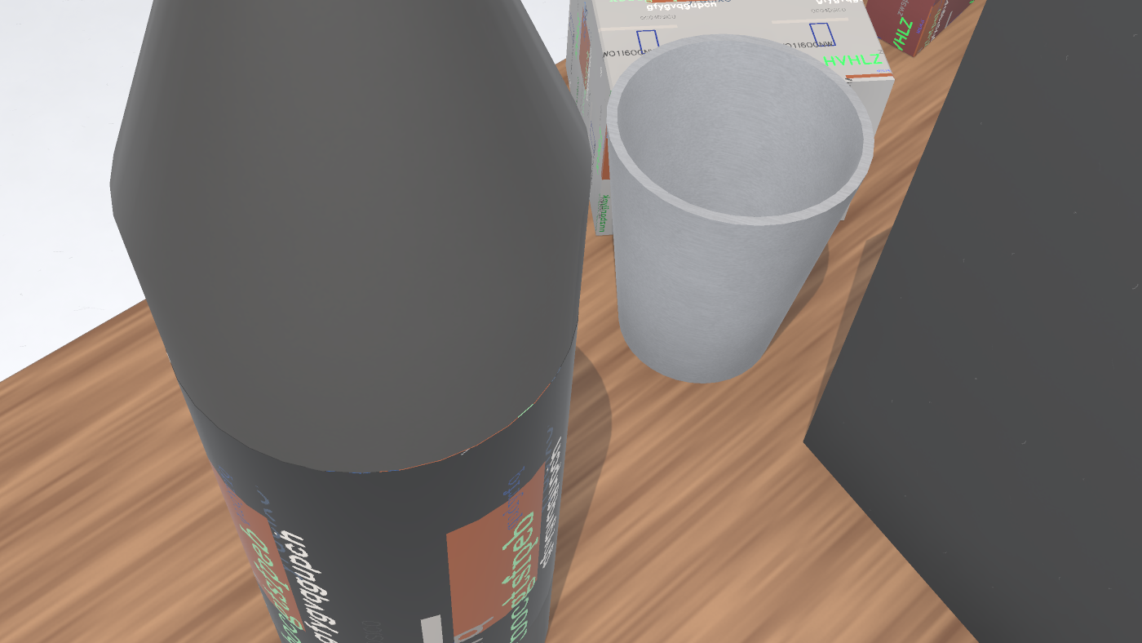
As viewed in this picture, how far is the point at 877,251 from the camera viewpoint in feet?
1.41

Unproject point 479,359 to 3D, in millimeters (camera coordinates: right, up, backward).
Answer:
(-14, -6, -181)

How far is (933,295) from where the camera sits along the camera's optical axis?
292 millimetres

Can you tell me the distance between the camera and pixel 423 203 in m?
0.16

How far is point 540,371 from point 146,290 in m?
0.06

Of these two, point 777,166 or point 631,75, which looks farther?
point 777,166

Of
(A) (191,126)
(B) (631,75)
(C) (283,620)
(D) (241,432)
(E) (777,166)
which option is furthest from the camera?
(E) (777,166)

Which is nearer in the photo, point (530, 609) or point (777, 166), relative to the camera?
point (530, 609)

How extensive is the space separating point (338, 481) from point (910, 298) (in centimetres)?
16.4

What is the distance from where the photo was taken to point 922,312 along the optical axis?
299 mm

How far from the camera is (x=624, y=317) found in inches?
15.22

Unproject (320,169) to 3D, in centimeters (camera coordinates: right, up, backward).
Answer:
(-3.2, 2.0, -15.3)

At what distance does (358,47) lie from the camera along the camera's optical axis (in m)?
0.15

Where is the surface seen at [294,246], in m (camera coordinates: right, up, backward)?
(-0.037, 0.010, -0.159)

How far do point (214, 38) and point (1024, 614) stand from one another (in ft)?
0.86

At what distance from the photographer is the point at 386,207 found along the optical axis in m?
0.16

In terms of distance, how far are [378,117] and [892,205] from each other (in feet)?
1.07

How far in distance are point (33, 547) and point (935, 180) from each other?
0.27 m

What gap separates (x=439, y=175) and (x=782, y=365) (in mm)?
256

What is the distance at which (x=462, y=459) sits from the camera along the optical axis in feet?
0.66

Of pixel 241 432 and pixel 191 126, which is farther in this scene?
pixel 241 432

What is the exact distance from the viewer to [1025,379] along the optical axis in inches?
10.90

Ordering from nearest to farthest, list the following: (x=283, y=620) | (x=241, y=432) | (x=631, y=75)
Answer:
(x=241, y=432), (x=283, y=620), (x=631, y=75)
